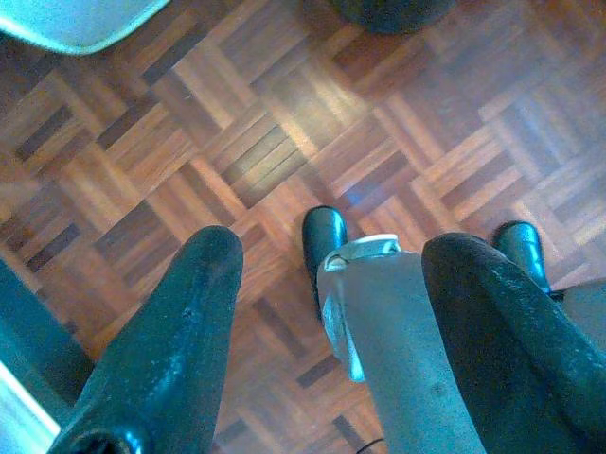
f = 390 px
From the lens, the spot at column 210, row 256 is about 0.081 metres away.
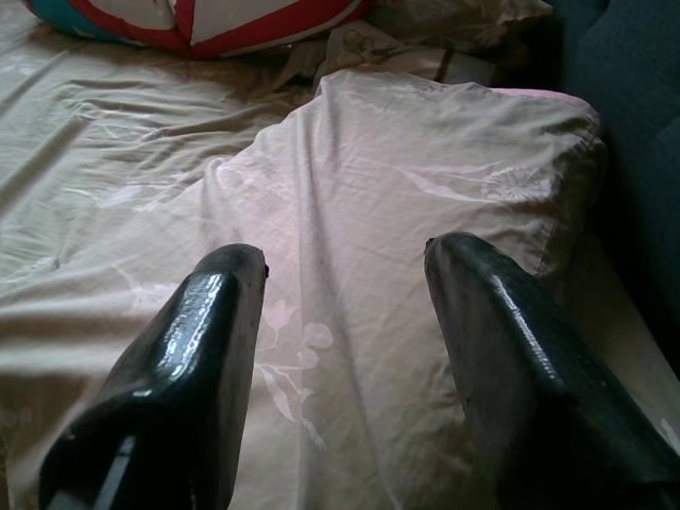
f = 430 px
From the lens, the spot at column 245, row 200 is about 0.387 metres away.
